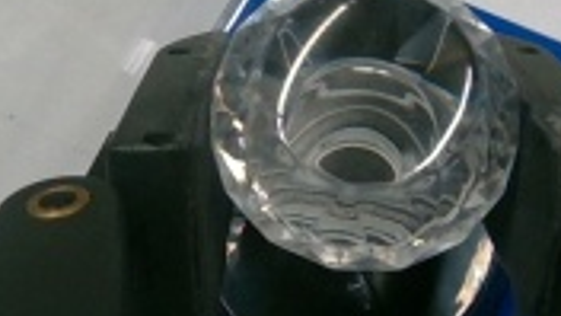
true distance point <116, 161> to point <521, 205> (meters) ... 0.053
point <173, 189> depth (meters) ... 0.082
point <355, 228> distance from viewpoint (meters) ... 0.094
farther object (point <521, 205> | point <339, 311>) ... point <339, 311>
